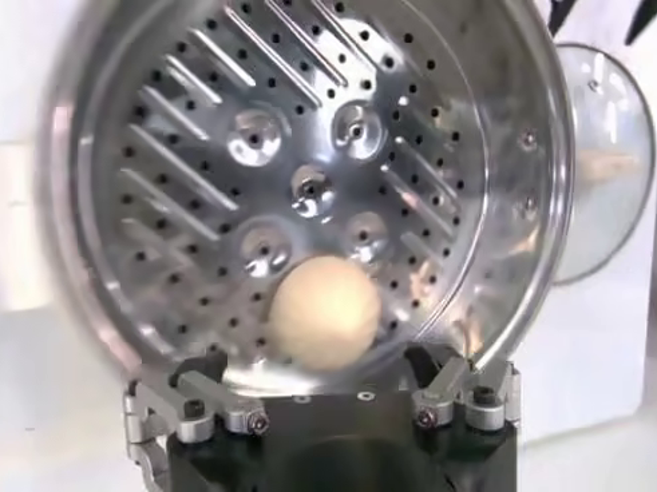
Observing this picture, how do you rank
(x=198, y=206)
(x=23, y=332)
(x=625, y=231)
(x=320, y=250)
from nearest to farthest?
1. (x=198, y=206)
2. (x=320, y=250)
3. (x=23, y=332)
4. (x=625, y=231)

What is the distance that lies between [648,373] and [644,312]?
0.605 feet

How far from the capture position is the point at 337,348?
10.96 inches

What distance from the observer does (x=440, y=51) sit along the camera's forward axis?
317 mm

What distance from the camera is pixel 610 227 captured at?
59.1cm

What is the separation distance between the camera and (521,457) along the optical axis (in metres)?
0.56

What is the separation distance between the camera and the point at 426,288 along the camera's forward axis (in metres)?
0.34

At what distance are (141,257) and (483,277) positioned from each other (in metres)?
0.24

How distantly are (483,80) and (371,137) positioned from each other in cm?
8.8

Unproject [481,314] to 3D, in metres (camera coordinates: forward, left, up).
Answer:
(0.317, -0.106, -0.048)

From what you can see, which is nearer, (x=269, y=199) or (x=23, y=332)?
(x=269, y=199)

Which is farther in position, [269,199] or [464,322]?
[464,322]

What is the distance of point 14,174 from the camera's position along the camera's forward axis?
19.8 centimetres

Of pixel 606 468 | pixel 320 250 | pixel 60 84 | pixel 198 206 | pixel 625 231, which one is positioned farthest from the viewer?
pixel 625 231

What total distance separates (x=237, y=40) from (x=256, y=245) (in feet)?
0.42

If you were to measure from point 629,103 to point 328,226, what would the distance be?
0.48 m

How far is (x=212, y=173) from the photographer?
27.5 cm

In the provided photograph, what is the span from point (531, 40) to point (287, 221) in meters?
0.18

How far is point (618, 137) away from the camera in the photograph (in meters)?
0.57

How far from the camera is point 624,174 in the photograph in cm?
58.4

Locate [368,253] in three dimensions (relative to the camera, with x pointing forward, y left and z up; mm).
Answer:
(323, -28, -5)

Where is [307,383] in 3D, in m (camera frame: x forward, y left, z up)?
(0.300, 0.015, -0.094)

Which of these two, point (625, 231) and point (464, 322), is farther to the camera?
point (625, 231)
